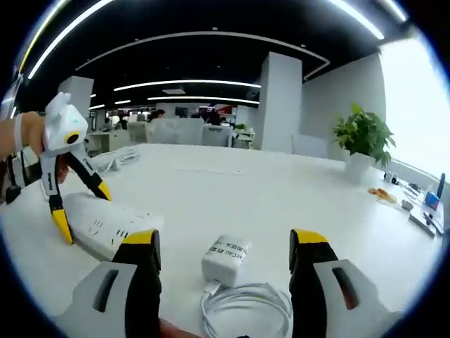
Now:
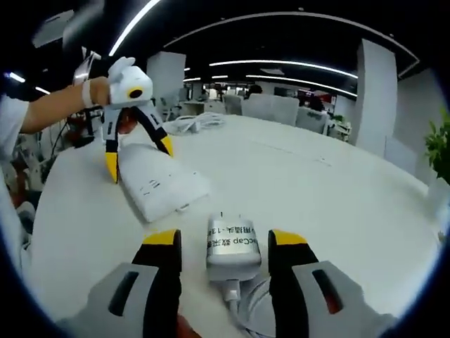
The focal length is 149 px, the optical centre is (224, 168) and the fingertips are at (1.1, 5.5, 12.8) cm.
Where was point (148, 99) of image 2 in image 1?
[80, 142]
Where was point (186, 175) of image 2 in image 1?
[144, 220]
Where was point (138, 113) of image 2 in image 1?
[71, 159]
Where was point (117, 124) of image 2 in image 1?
[55, 175]
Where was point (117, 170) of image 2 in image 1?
[69, 229]
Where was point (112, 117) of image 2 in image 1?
[50, 167]
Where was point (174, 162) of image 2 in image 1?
[120, 207]
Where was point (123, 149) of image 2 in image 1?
[63, 202]
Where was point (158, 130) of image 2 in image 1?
[93, 176]
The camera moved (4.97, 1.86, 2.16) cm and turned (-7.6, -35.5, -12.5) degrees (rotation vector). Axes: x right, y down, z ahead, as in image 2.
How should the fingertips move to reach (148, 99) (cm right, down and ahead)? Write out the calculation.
Match in image 1: (80, 142)
Lens distortion: too large to triangulate
Estimated depth ≈ 21.8 cm
Right of the camera ≈ -13.4 cm
Down from the camera ≈ -12.2 cm
Offset = (right, down, depth) - fingertips = (-13.4, -12.2, 21.8) - (1.1, 5.5, 12.8) = (-14.5, -17.7, 9.0) cm
Between the fingers? no
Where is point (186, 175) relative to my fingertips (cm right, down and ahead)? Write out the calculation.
Match in image 1: (144, 220)
Lens distortion: too large to triangulate
Estimated depth ≈ 17.6 cm
Right of the camera = (x - centre x) · depth / focal length = (186 - 224) · 17.6 / 149 = -4.5 cm
Down from the camera = (y - centre y) · depth / focal length = (175 - 168) · 17.6 / 149 = 0.8 cm
Offset = (right, down, depth) - fingertips = (-4.5, 0.8, 17.6) - (1.1, 5.5, 12.8) = (-5.6, -4.7, 4.8) cm
Between the fingers? no
